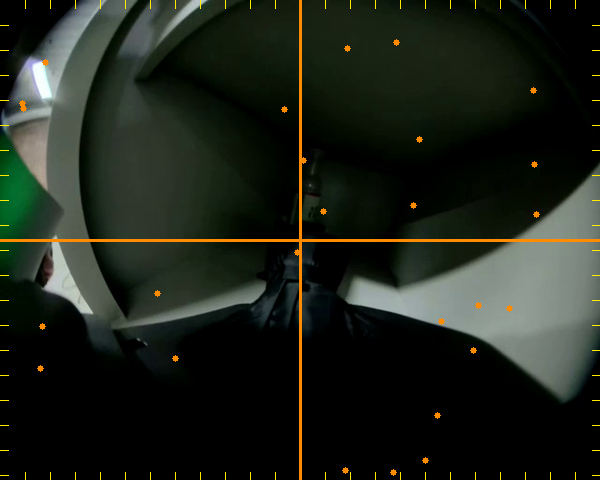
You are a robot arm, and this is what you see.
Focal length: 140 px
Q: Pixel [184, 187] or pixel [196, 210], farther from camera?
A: Pixel [196, 210].
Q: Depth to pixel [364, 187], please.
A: 30.3 centimetres.
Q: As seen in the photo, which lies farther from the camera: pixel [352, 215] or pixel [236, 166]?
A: Pixel [352, 215].
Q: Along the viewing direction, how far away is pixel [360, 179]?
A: 30.1 centimetres.
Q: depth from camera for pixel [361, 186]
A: 30.5 centimetres.
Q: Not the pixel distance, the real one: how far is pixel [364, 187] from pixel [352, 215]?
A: 7.3 centimetres.
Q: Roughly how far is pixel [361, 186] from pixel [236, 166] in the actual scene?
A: 26.5 centimetres.
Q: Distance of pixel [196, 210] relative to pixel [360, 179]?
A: 32.3 centimetres.
